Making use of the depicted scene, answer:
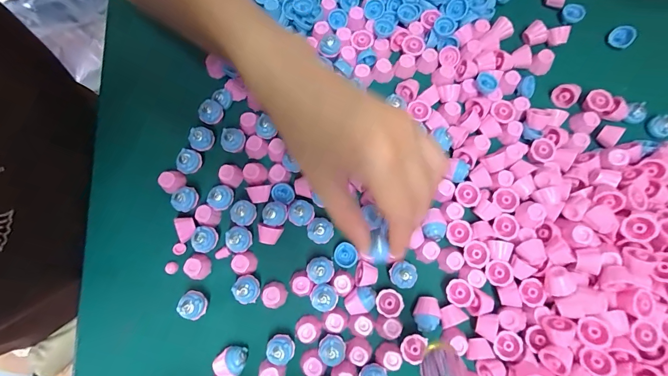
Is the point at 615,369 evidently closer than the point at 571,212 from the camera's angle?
Yes

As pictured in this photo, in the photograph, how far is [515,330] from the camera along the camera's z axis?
0.250 m

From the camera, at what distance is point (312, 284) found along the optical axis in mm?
265

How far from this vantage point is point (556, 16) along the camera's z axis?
0.328 meters

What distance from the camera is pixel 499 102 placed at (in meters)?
0.294

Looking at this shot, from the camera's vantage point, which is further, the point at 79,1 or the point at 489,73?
the point at 79,1

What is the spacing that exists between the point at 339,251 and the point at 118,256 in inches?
7.59

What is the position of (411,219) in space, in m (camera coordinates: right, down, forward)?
(0.044, 0.018, 0.192)

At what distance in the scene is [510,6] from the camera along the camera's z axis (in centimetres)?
32.8

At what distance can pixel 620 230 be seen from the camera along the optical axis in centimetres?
25.3

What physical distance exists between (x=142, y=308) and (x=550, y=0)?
0.463 m

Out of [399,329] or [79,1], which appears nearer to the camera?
[399,329]

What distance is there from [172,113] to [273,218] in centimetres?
14.5

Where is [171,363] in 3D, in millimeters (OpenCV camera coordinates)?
(-129, 139, 266)

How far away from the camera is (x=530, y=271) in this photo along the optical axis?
0.261 meters

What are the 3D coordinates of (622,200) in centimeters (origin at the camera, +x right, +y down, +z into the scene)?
(21.7, 0.9, 25.3)

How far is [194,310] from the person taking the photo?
0.255 m

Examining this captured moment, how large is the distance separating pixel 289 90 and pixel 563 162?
237mm

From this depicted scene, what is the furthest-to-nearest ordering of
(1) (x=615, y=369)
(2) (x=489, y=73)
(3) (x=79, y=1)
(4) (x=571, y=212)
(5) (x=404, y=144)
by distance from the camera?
(3) (x=79, y=1)
(2) (x=489, y=73)
(4) (x=571, y=212)
(1) (x=615, y=369)
(5) (x=404, y=144)

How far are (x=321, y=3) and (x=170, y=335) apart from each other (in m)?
0.319

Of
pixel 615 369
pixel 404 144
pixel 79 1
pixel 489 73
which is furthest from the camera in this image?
pixel 79 1

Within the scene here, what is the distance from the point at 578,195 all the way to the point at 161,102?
369 millimetres

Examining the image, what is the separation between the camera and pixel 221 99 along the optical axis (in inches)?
11.87
